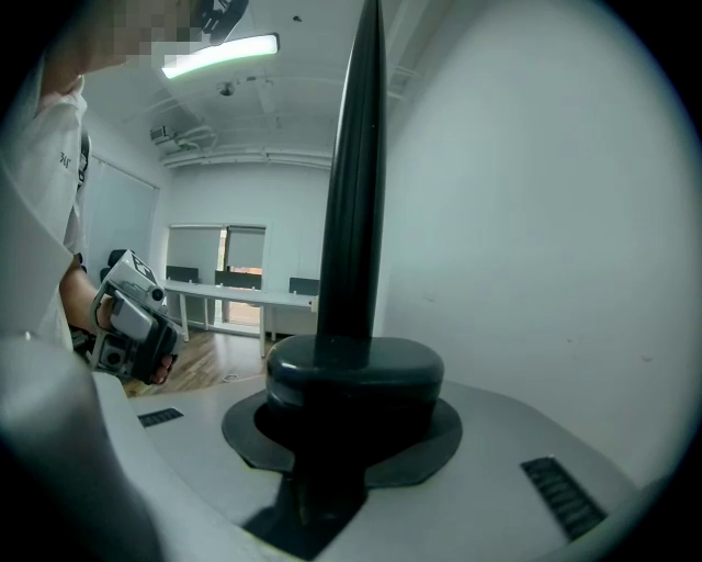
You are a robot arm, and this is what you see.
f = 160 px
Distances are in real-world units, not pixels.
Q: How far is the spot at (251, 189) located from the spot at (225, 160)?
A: 67 centimetres
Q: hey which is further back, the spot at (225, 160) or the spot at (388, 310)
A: the spot at (225, 160)
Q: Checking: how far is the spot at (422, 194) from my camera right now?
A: 105 centimetres
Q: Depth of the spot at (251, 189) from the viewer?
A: 232 centimetres
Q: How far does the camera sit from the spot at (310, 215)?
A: 250 centimetres
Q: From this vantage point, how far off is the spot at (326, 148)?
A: 223 centimetres
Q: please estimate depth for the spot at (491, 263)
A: 54 centimetres
